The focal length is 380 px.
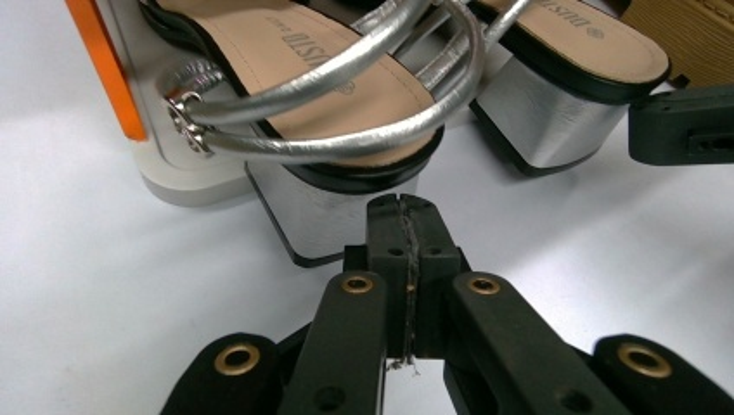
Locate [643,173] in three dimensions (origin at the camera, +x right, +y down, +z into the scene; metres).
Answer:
(0.157, -0.019, 0.210)

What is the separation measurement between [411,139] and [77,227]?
0.415 feet

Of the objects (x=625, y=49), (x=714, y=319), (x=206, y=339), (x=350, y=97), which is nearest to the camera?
(x=350, y=97)

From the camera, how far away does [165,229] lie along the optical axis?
14.2 cm

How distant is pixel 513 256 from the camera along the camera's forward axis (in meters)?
0.165

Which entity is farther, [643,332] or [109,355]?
[643,332]

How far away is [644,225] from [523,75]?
0.105 m

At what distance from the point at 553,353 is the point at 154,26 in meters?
0.209

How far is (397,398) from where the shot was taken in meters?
0.127

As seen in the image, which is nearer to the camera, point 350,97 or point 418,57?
point 350,97

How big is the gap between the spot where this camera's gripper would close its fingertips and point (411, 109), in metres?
0.035

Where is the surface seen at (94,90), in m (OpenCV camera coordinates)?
(-0.123, -0.053, 0.168)

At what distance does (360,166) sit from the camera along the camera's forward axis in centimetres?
9.0

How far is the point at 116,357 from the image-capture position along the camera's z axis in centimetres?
11.8

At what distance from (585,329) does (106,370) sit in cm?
17.6

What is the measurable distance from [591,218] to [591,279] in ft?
0.111

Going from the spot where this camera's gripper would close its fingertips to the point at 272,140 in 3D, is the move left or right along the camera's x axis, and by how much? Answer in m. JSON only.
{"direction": "left", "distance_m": 0.032}

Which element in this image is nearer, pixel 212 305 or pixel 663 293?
pixel 212 305

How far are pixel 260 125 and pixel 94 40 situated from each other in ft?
0.272

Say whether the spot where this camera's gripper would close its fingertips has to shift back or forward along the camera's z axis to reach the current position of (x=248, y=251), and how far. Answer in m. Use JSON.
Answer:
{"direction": "forward", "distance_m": 0.031}

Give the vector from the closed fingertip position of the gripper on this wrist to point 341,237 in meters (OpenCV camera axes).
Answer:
(-0.018, 0.003, 0.000)

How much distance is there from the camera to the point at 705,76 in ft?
0.760

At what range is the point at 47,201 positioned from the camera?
13.9cm

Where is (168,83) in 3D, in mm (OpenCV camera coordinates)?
(-86, -54, 163)

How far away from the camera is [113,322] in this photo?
0.123 m

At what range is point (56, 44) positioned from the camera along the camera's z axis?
0.178 meters

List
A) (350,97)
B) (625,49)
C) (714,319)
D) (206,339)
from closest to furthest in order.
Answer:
(350,97)
(206,339)
(625,49)
(714,319)
